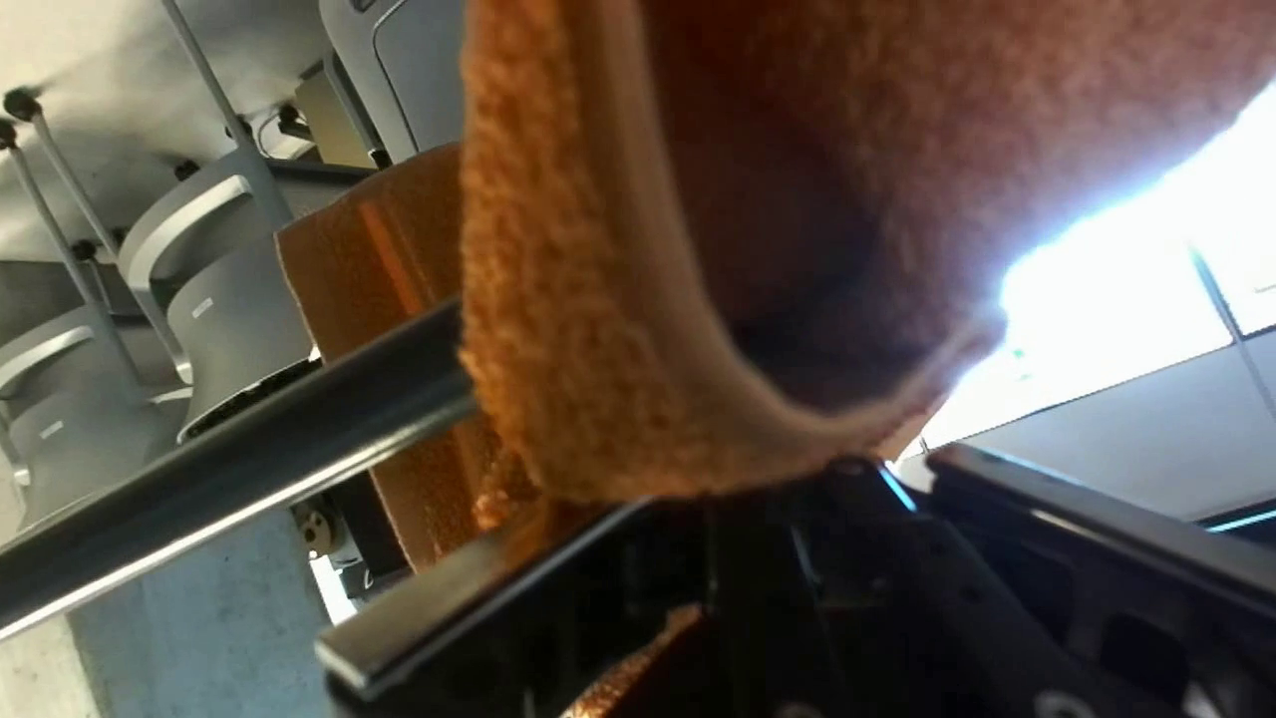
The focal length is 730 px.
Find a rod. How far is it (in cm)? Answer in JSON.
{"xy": [392, 395], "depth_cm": 13.8}
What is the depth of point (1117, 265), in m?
4.353
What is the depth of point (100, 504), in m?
0.161
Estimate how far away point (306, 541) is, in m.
2.570
